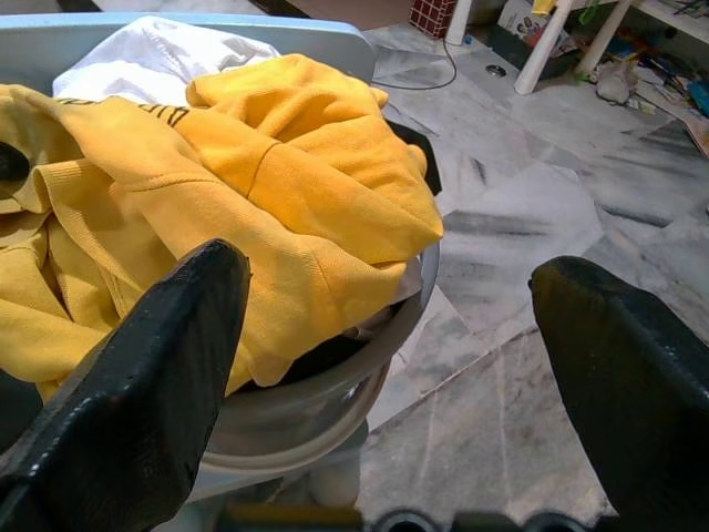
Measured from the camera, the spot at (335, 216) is 23.8 centimetres away.
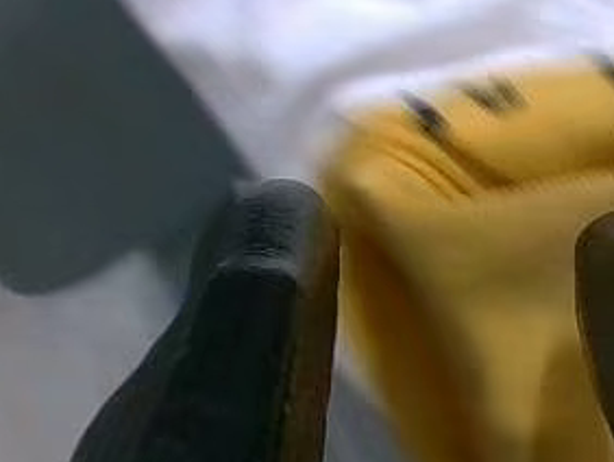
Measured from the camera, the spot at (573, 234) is 11.3 centimetres away.
